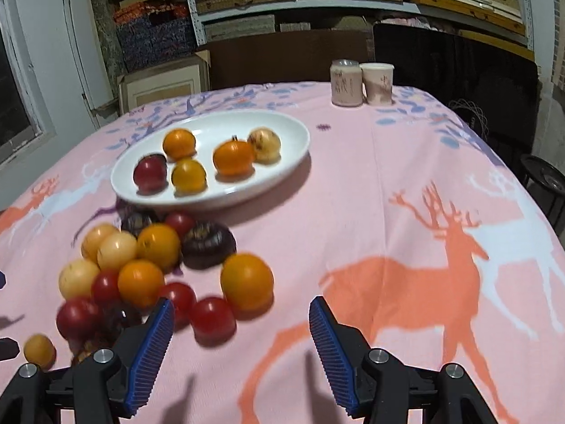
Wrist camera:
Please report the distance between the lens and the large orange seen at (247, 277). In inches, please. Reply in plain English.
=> 6.8 inches.
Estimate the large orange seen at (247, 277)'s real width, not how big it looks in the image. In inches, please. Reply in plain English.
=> Close to 1.4 inches.
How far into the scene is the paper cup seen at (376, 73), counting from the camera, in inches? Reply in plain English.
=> Somewhere near 16.5 inches.
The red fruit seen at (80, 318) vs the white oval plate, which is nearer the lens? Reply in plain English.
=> The red fruit is closer.
